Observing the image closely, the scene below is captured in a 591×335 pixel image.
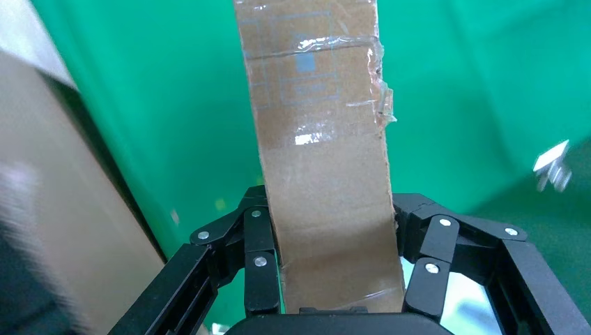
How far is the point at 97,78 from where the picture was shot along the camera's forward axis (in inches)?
15.23

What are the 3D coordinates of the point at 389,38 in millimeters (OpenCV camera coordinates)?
(155, -222, 503)

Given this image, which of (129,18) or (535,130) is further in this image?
(535,130)

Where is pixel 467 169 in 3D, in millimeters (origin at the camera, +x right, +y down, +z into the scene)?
(324, -4, 572)

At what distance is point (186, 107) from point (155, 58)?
0.242ft

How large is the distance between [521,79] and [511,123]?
8.9 cm

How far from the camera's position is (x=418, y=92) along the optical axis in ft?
1.731

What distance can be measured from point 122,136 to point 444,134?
1.717ft

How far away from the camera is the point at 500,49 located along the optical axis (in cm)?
57.2

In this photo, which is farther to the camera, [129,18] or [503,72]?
[503,72]

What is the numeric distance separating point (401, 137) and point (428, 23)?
20.4cm

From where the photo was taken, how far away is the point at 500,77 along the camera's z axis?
0.577m

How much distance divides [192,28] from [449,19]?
43.9 cm

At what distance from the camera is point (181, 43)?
412mm

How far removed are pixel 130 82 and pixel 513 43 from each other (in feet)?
2.223

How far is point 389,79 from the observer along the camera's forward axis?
1.671ft

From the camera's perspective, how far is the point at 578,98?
63.7 cm

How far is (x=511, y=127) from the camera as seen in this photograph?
595 millimetres

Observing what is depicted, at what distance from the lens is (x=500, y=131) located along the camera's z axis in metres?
0.587

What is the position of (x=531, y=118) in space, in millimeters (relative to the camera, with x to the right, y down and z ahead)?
(476, -106, 608)
